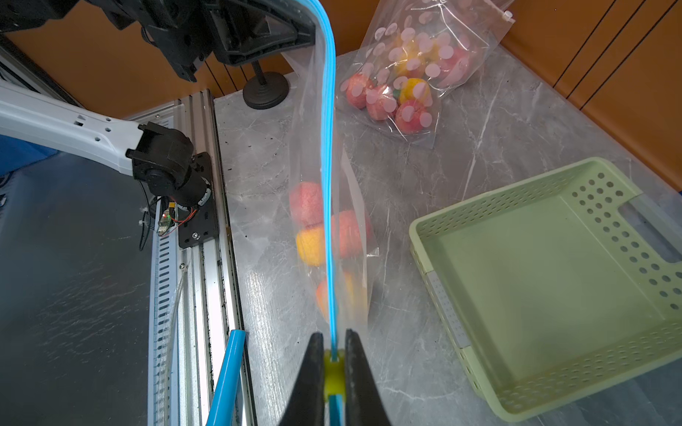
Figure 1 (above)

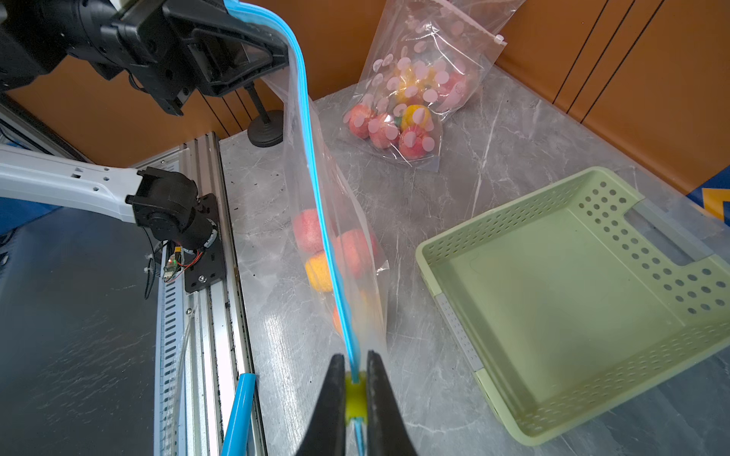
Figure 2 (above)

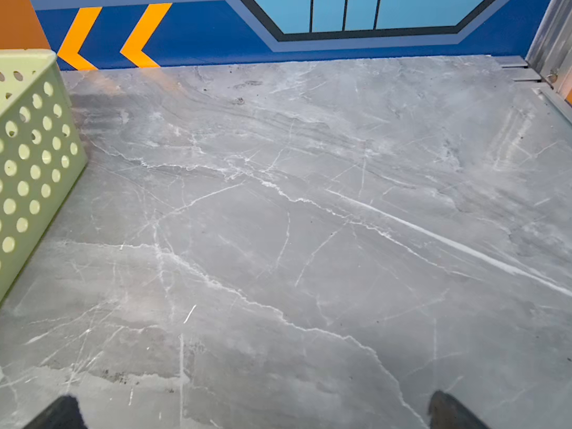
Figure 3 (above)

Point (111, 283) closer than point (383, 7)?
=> Yes
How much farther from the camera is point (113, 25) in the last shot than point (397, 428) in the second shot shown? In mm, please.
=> 342 mm
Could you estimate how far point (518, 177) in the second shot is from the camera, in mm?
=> About 466 mm
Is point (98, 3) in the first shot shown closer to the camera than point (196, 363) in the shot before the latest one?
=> Yes
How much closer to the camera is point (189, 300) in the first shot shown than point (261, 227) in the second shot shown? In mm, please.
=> 94 mm
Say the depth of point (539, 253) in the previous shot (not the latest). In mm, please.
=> About 389 mm
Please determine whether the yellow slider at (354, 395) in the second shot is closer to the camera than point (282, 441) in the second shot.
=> Yes
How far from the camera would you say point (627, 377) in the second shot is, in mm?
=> About 264 mm
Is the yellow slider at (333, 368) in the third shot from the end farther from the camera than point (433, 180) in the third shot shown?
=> No
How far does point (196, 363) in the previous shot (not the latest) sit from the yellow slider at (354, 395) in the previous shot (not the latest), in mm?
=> About 413 mm
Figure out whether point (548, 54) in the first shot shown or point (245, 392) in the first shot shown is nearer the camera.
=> Point (245, 392) in the first shot shown
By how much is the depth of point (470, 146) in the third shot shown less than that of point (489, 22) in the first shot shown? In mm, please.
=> 166 mm
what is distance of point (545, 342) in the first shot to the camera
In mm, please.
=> About 336 mm
